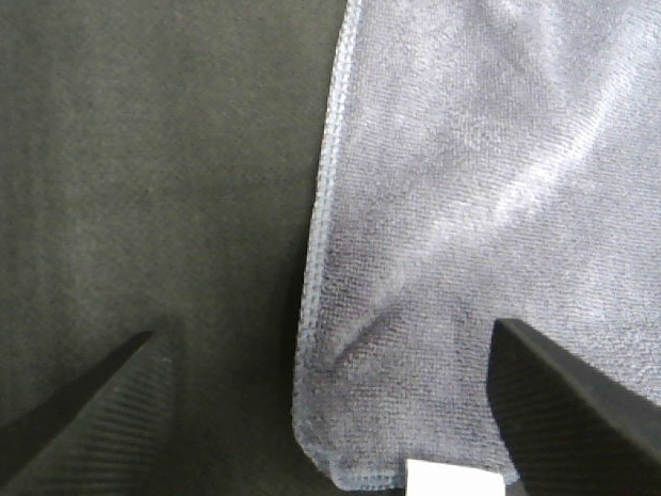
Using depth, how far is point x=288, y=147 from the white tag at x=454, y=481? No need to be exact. Close to 108 mm.
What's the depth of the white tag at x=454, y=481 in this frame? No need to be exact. The camera is 153 mm from the white tag at x=454, y=481.
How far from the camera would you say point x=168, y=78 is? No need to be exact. Looks like 156 mm.
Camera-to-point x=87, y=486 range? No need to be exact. It's 81 mm away.
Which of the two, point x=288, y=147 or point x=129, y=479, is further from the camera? The farther one is point x=288, y=147.
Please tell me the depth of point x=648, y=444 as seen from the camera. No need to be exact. Estimated at 71 mm.
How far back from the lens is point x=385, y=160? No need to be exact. Somewhere near 164 mm.
